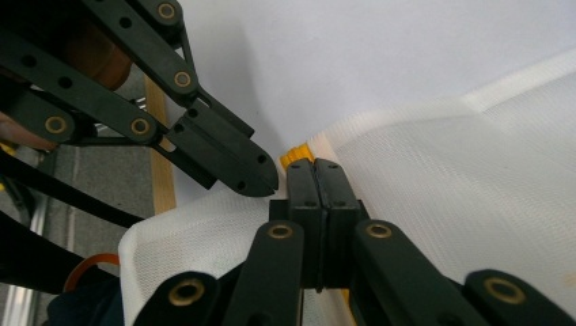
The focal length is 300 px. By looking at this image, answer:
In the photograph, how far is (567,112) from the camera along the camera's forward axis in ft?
0.34

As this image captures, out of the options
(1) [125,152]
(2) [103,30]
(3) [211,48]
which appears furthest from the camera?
(1) [125,152]

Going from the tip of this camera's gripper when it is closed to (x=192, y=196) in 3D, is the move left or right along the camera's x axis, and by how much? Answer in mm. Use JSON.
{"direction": "left", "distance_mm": 51}

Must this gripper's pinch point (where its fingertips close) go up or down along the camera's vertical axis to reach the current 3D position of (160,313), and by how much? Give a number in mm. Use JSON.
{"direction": "down", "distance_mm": 18}

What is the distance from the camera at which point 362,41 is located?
150mm

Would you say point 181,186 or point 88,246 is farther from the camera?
point 88,246

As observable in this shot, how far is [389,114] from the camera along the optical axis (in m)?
0.13

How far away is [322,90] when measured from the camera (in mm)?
141

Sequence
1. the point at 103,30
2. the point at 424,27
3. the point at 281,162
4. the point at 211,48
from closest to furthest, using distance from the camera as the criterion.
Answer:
the point at 103,30 → the point at 281,162 → the point at 424,27 → the point at 211,48

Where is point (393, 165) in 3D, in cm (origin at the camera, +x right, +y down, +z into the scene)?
(4.1, 0.1, 11.3)

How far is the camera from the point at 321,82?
14.4cm

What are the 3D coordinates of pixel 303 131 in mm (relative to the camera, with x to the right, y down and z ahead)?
(7, -14, 133)

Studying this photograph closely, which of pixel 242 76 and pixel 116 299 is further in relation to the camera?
pixel 116 299

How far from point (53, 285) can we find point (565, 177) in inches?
16.43

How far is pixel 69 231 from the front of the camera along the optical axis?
2.830 ft

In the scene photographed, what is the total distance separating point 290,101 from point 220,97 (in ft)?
0.12

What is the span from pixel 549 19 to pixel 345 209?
143mm

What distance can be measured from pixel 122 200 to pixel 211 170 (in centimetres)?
93.4

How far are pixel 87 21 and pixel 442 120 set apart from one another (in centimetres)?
13.7

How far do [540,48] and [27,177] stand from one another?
0.877 ft

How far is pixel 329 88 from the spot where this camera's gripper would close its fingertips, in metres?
0.05

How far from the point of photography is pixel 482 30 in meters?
0.14

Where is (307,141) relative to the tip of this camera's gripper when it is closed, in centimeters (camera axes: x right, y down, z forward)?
(0.0, -1.6, 1.7)

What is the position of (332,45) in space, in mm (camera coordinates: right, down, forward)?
(23, -61, 153)

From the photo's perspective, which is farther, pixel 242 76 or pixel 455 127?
pixel 242 76

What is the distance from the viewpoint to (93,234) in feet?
2.77

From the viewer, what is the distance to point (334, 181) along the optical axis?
8.2 cm
